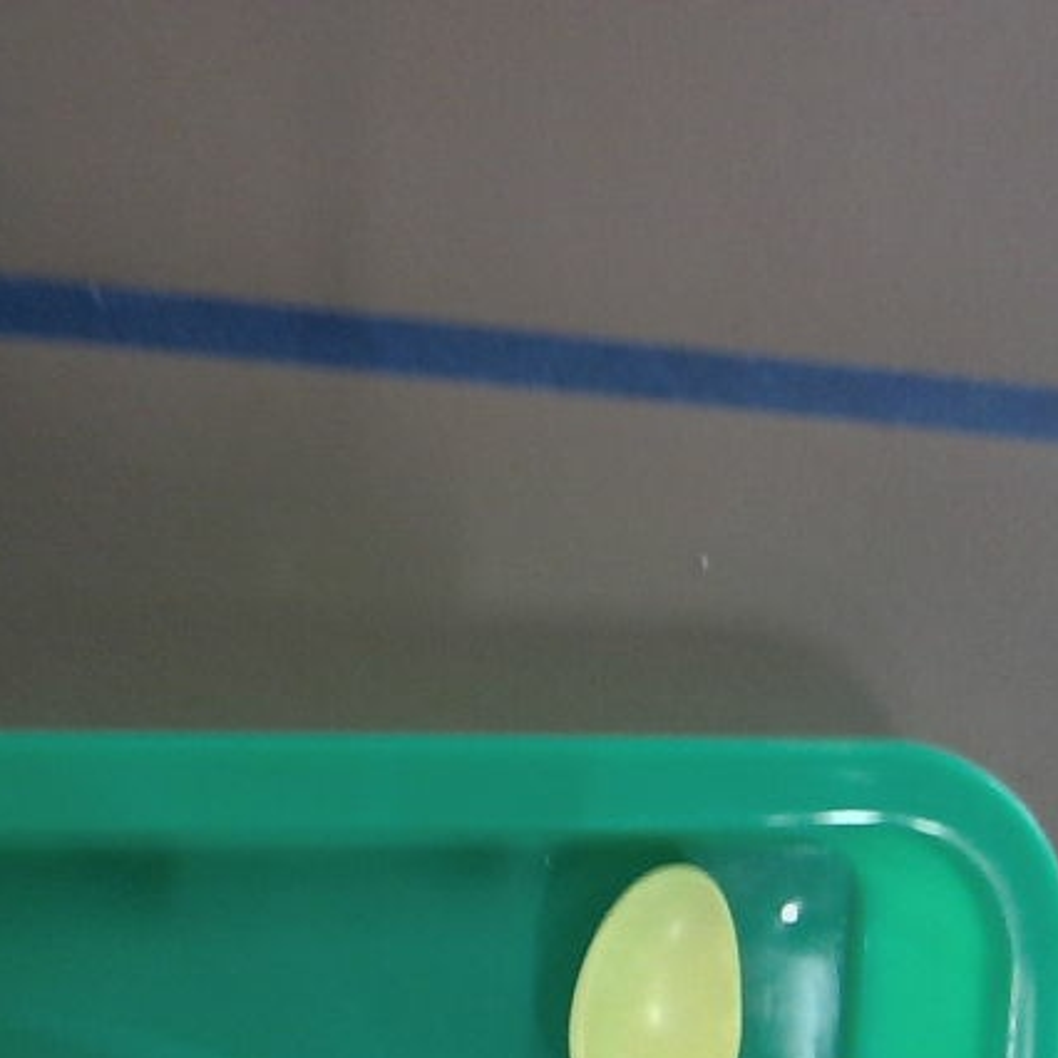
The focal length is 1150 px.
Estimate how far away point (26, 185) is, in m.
0.20
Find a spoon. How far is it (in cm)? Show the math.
Pixel: (671, 1054)
Edges: (569, 1028), (738, 1028)
Apparent span = 738 - 569 = 169 px
Actual span ≈ 3.2 cm
Depth = focal length × actual span / apparent span = 1150 × 3.2 / 169 = 21.8 cm
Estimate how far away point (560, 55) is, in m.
0.21
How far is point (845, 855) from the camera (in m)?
0.22
